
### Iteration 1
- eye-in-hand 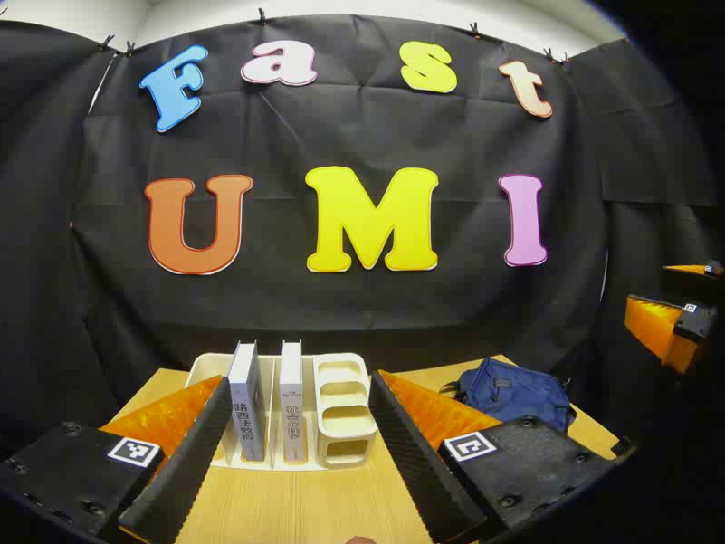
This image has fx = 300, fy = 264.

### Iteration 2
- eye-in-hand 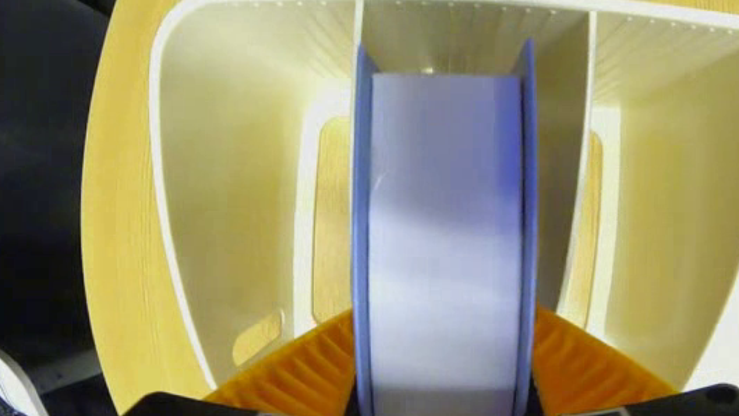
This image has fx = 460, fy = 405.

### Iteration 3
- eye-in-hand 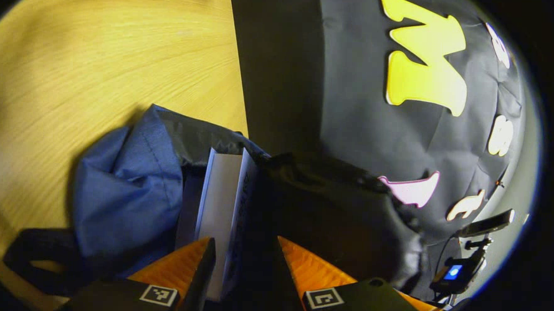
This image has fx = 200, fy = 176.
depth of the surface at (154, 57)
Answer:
around 5.7 inches
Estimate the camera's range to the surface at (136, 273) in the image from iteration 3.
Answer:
around 2.6 inches
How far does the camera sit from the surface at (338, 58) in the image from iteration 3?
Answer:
around 13.9 inches
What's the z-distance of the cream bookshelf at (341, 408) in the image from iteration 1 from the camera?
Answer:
around 16.7 inches
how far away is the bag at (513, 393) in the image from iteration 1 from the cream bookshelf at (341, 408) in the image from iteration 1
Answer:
around 14.6 inches
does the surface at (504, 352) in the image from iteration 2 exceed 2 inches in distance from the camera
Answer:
yes
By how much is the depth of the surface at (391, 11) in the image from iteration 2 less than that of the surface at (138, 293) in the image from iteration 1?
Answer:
17.5 inches
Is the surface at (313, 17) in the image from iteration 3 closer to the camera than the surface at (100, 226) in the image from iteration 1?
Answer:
yes
